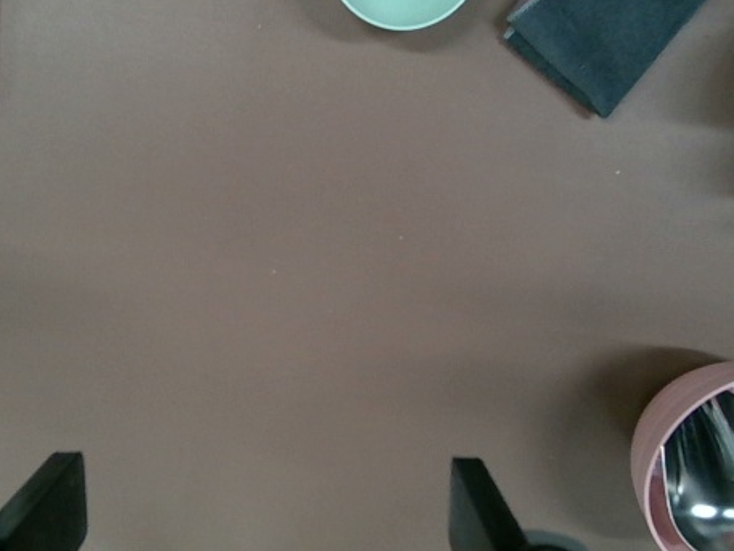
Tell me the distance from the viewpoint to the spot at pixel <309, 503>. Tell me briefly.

Estimated at 62.0 cm.

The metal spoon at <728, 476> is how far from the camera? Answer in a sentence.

The camera is 56.6 cm from the metal spoon at <728, 476>.

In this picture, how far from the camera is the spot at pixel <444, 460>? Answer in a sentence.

I'd estimate 61.6 cm.

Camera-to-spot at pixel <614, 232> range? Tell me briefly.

Maybe 56.8 cm.

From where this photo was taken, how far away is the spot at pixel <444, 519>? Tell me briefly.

Depth: 63.1 cm.

